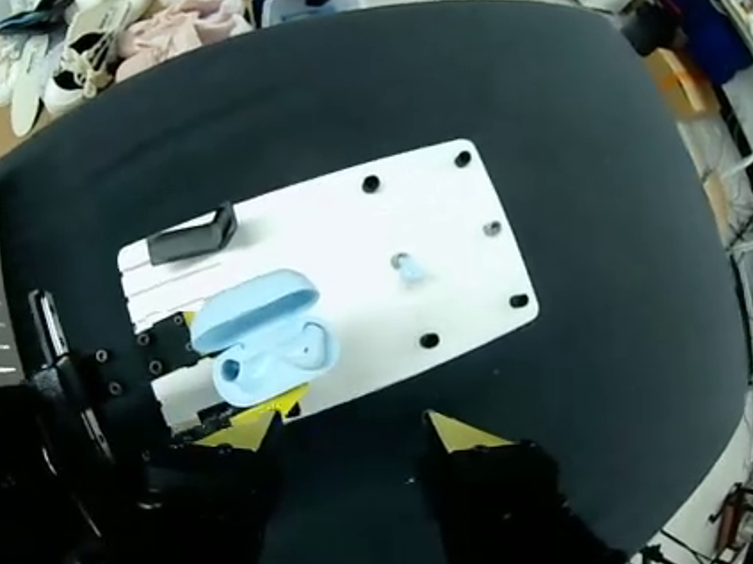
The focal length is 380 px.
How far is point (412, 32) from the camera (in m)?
0.314
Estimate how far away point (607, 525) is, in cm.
26.9
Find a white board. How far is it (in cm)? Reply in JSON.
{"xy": [435, 210], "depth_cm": 27.8}
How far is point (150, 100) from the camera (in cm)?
27.5
